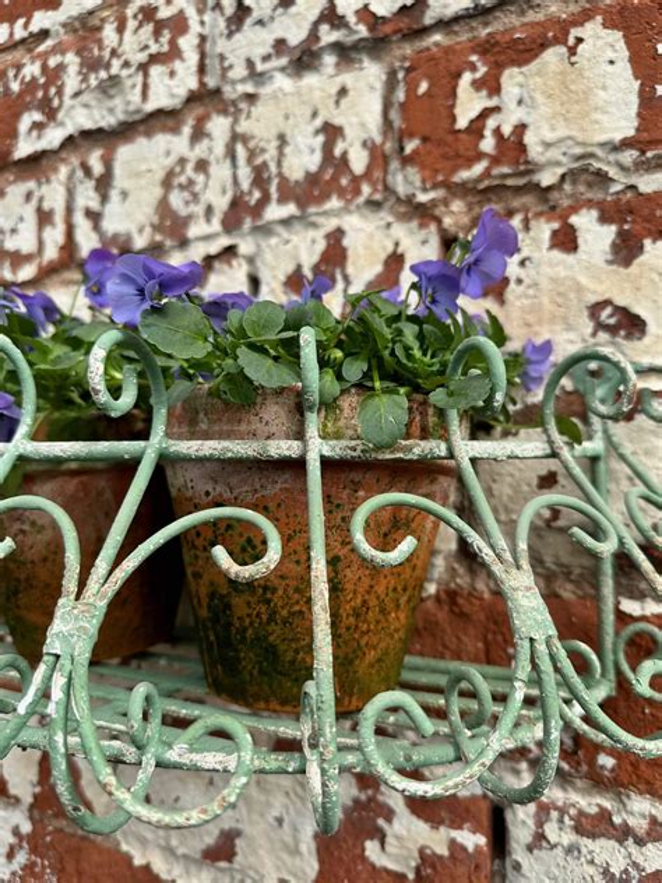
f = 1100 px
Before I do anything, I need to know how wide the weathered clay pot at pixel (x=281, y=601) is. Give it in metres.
Around 0.143 metres
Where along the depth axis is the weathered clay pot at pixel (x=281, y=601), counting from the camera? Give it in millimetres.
Around 479 millimetres
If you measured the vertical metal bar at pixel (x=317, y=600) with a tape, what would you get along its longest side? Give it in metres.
Around 0.186 metres
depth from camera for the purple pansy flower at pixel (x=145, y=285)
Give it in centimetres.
Around 48.5 centimetres
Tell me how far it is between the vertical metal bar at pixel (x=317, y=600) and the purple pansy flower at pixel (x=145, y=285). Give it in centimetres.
Around 16.5 centimetres
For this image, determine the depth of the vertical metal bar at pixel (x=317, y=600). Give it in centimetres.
Around 41.7 centimetres
